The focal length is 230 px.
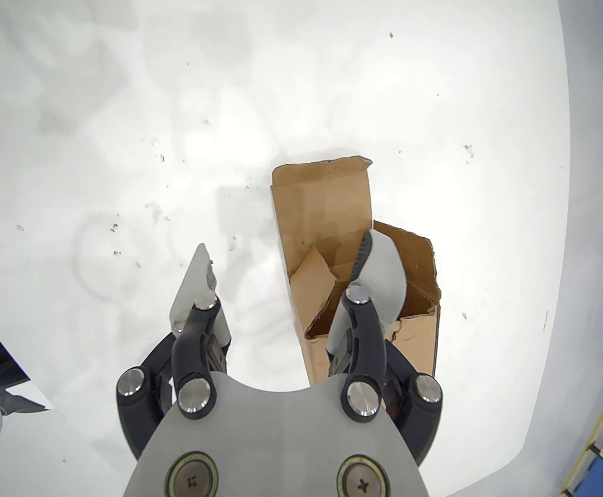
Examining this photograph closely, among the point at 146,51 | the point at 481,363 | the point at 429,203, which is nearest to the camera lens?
the point at 146,51

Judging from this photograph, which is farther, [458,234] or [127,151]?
[458,234]

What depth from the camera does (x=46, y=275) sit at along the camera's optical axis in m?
0.180

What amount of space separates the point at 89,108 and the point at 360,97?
192 millimetres

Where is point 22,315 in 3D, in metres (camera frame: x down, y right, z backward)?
(0.057, -0.221, -0.187)

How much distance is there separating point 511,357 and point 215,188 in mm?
420

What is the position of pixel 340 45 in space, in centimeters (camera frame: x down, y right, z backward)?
(-14.5, 4.2, -15.3)

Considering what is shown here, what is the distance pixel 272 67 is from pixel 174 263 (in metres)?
0.167

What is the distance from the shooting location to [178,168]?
0.551ft

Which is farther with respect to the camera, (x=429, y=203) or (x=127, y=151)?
(x=429, y=203)

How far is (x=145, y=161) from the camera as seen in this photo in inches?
6.46

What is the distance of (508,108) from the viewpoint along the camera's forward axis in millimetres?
177

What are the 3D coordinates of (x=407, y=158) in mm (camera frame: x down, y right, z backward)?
(-74, 104, -182)

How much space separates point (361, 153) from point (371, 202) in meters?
0.041

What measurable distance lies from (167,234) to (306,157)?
0.124 meters

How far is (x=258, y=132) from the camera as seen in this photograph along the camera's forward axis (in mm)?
166

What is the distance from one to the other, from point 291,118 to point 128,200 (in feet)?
0.445

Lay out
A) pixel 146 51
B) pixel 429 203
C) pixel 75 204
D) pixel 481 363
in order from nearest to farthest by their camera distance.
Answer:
1. pixel 146 51
2. pixel 75 204
3. pixel 429 203
4. pixel 481 363

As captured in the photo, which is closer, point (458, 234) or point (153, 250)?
point (153, 250)

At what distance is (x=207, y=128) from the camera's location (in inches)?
6.38

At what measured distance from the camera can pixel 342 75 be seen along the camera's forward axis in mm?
160

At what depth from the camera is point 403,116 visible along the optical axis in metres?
0.172

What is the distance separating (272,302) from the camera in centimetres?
21.0
